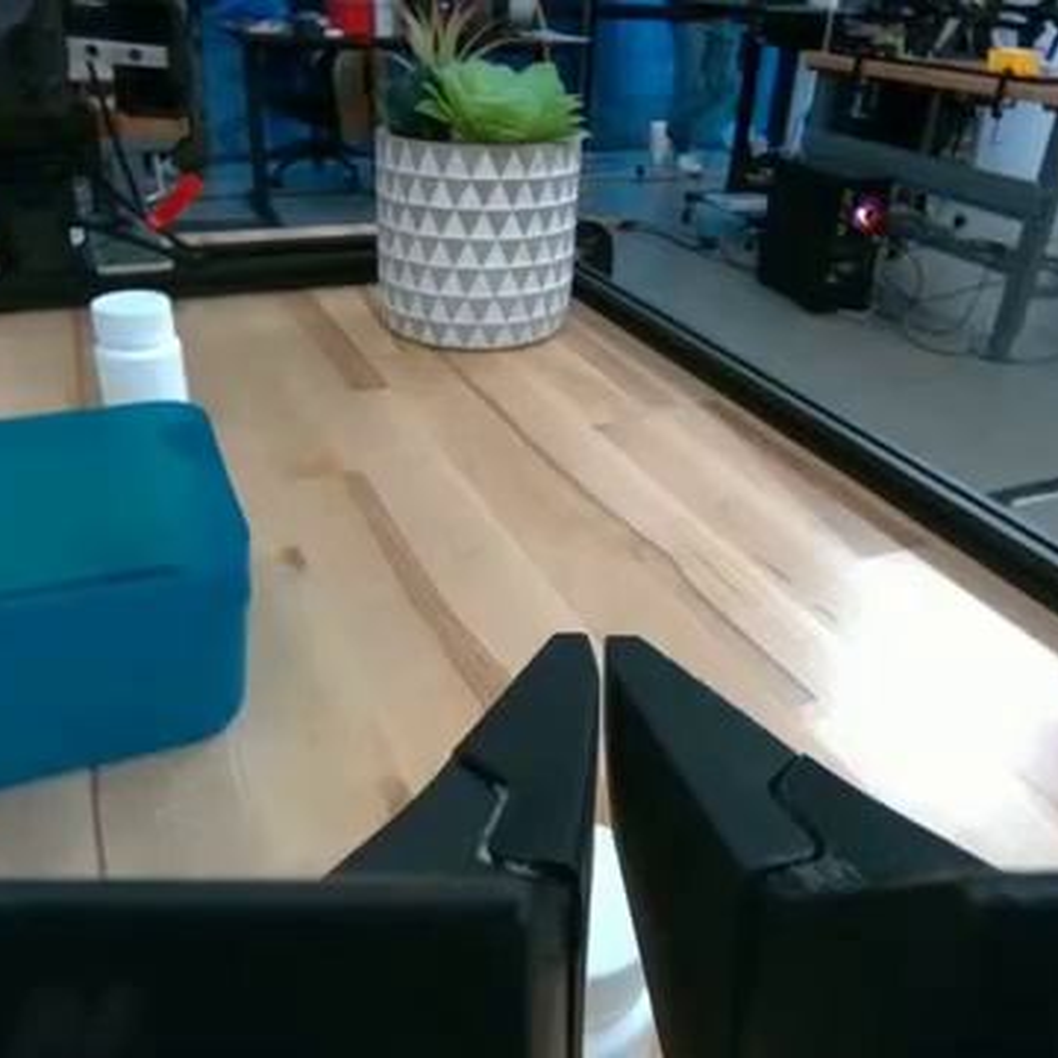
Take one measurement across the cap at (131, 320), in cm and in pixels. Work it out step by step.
True size ≈ 3.6 cm
Edges: (92, 320), (171, 320)
Apparent size = 171 − 92 = 79 px
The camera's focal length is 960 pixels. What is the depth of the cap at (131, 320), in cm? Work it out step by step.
Distance = focal length × true size / apparent size = 960 × 3.6 / 79 = 43.7 cm
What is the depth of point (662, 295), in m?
3.785
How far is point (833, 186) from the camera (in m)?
3.487
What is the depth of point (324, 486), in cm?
45.3
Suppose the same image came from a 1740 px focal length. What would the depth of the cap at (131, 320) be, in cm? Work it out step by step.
Distance = focal length × true size / apparent size = 1740 × 3.6 / 79 = 79.3 cm
